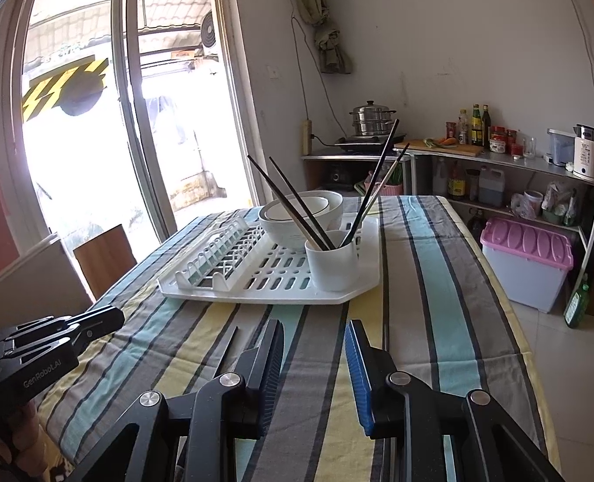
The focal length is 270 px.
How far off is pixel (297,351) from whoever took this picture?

About 28.3cm.

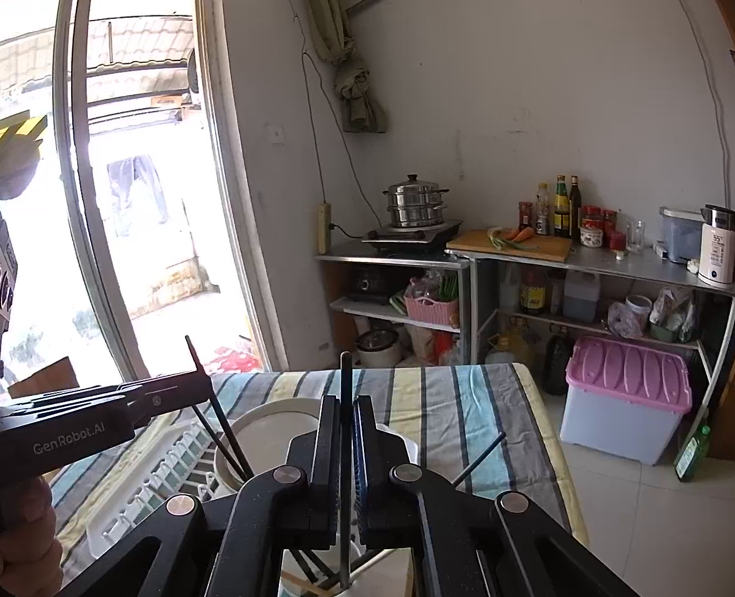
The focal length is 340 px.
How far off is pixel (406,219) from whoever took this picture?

About 142.3cm.

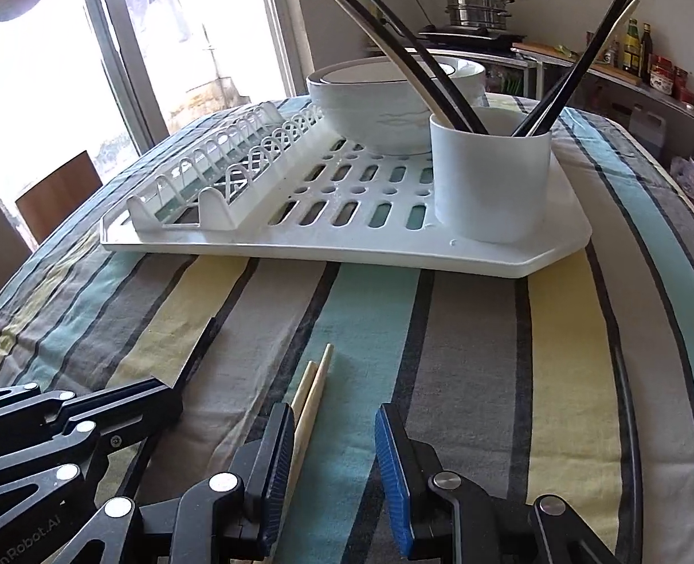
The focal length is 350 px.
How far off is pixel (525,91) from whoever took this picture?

About 97.7cm.

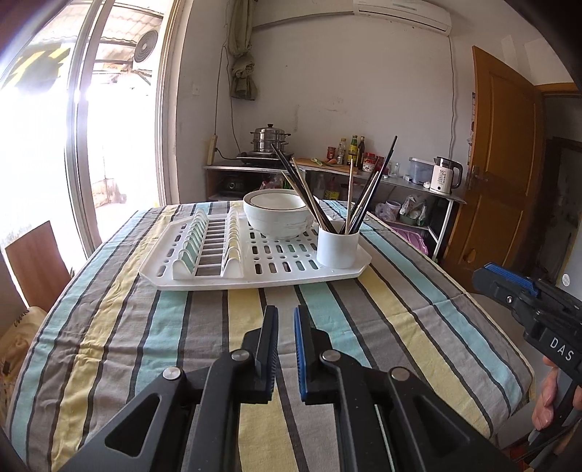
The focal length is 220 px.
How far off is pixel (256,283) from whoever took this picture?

About 30.5cm.

